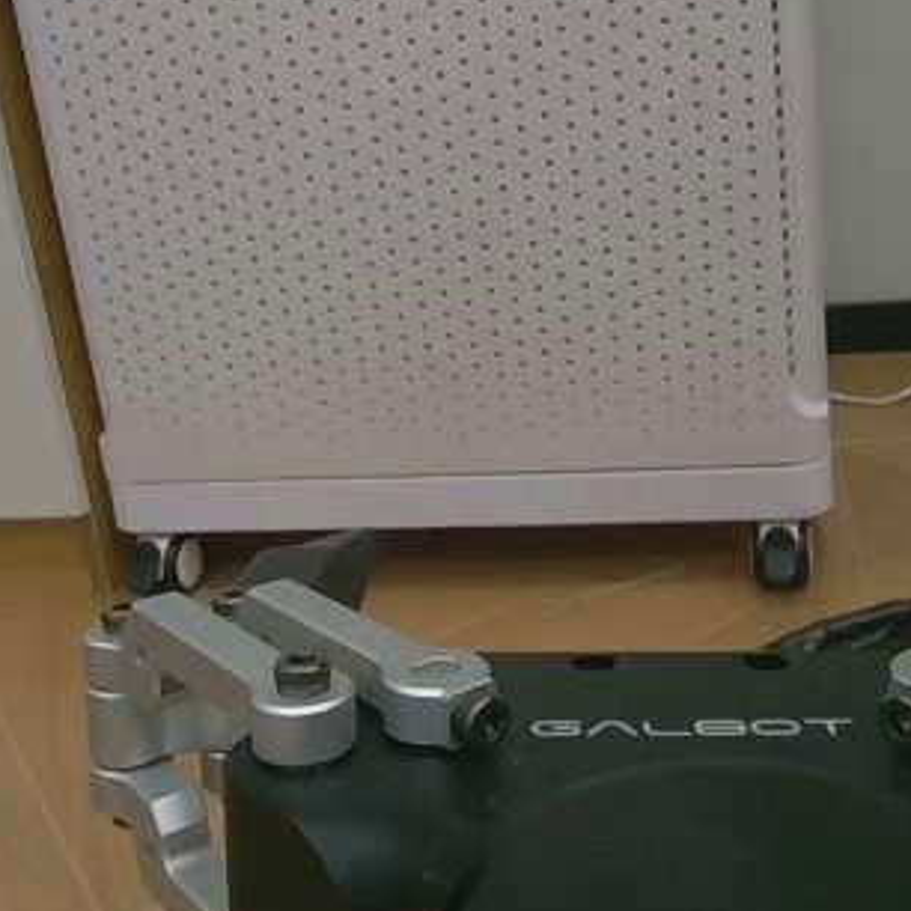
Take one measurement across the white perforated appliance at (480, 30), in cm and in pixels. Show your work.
Real size ≈ 53.5 cm
Opposite edges: (27, 49), (806, 17)
Size in the image = √((806 − 27)² + (49 − 17)²) = 780 px
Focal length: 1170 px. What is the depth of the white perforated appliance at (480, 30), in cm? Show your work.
Distance from the camera = focal length × real size ÷ size in the image = 1170 × 53.5 ÷ 780 = 80.2 cm
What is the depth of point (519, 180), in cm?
79.6
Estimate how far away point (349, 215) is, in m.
0.819
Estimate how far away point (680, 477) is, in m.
0.844
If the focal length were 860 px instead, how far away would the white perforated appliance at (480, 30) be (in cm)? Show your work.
Distance from the camera = focal length × real size ÷ size in the image = 860 × 53.5 ÷ 780 = 59.0 cm
